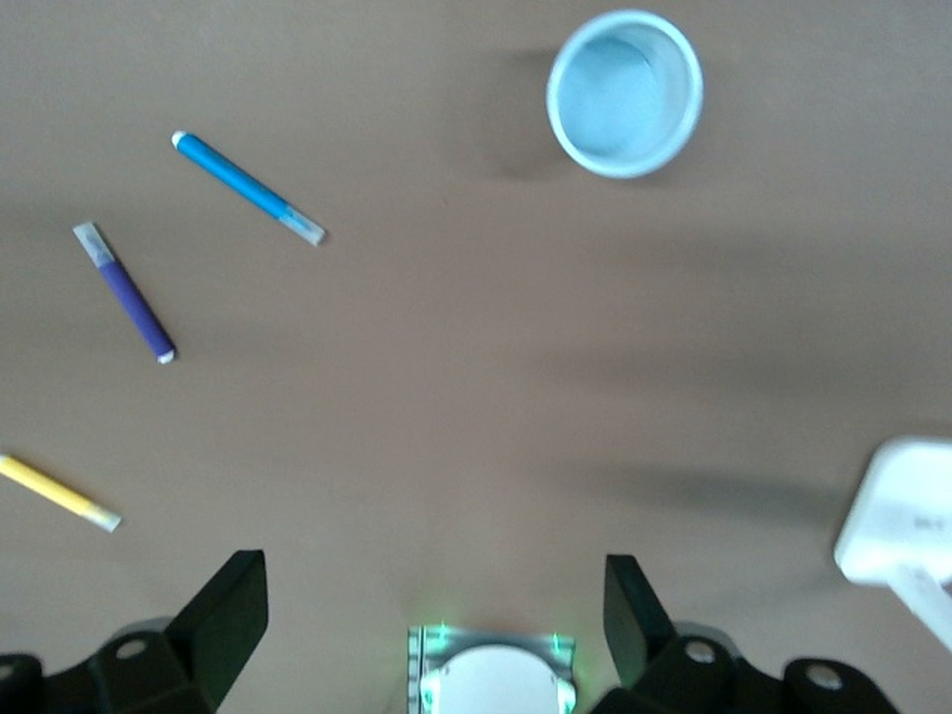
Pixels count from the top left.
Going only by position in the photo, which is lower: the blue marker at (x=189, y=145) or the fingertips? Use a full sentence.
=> In the photo, the fingertips appear lower than the blue marker at (x=189, y=145).
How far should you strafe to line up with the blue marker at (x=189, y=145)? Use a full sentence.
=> Lining my fingers up with the blue marker at (x=189, y=145) takes a sideways move of 21.1 centimeters to the left.
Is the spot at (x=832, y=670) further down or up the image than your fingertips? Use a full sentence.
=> The spot at (x=832, y=670) is further down in the image.
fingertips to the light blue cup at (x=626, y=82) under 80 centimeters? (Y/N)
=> Y
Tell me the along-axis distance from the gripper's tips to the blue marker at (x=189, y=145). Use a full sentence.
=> The approach-axis offset between the TCP and the blue marker at (x=189, y=145) is 30.4 centimeters.
